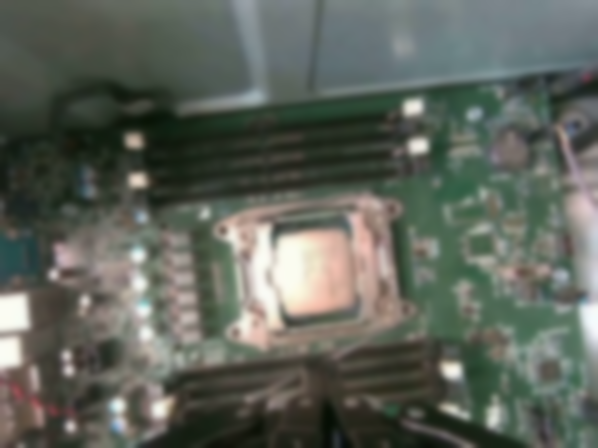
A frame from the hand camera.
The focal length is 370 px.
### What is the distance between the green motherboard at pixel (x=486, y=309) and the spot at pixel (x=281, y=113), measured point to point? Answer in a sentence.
A straight line from the green motherboard at pixel (x=486, y=309) to the spot at pixel (x=281, y=113) would be 15.6 centimeters long.

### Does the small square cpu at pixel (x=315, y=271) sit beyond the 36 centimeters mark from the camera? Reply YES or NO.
NO

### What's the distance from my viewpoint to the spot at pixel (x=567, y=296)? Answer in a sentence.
The range from the camera to the spot at pixel (x=567, y=296) is 19.2 centimeters.

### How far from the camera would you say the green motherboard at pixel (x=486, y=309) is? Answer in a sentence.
The green motherboard at pixel (x=486, y=309) has a depth from the camera of 20.2 centimeters.

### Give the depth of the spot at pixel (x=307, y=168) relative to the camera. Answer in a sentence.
Relative to the camera, the spot at pixel (x=307, y=168) sits at a depth of 20.0 centimeters.

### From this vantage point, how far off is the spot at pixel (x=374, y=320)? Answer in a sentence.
The spot at pixel (x=374, y=320) sits 19.9 centimeters from the camera.

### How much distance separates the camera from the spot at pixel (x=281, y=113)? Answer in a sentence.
Along the camera's viewing axis, the spot at pixel (x=281, y=113) is 20.3 centimeters out.

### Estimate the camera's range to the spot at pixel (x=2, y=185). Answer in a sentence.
Measured from the camera, the spot at pixel (x=2, y=185) is 19.4 centimeters away.

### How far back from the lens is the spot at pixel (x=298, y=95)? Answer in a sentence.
From the lens, the spot at pixel (x=298, y=95) is about 19.4 centimeters away.

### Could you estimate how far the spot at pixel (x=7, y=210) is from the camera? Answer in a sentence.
The spot at pixel (x=7, y=210) sits 17.9 centimeters from the camera.

